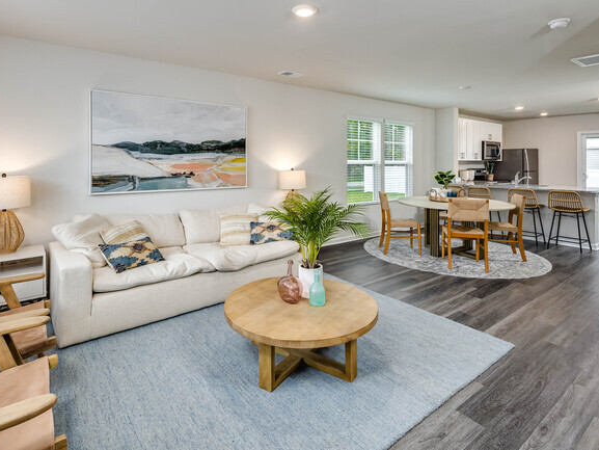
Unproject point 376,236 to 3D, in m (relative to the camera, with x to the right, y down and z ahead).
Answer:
(1.44, 0.21, 6.71)

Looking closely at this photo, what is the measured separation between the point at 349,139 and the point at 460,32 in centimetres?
296

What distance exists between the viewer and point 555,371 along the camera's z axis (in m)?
2.31

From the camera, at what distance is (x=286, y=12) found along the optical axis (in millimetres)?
2829

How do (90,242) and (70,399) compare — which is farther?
(90,242)

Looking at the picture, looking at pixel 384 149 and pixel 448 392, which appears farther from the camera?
pixel 384 149

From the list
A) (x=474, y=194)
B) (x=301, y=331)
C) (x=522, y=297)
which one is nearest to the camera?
(x=301, y=331)

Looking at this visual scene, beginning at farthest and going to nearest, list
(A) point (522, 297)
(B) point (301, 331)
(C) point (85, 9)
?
(A) point (522, 297)
(C) point (85, 9)
(B) point (301, 331)

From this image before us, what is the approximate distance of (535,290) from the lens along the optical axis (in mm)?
3802

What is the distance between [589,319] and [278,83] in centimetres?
444

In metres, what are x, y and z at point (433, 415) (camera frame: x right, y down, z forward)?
(0.72, 1.02, 1.92)

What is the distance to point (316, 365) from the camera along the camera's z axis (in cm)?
232

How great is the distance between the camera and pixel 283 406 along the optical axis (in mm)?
1984

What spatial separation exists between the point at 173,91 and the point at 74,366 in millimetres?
3078

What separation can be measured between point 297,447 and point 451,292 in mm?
2628

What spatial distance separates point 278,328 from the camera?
2.05 metres

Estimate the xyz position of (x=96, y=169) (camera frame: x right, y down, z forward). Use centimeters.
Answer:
(-213, -58, 371)

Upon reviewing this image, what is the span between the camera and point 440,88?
18.3 ft

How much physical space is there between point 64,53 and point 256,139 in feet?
7.56

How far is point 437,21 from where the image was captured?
3.02 metres

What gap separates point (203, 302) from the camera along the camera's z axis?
3.31m

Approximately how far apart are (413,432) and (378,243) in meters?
4.36

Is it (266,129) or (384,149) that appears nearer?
(266,129)
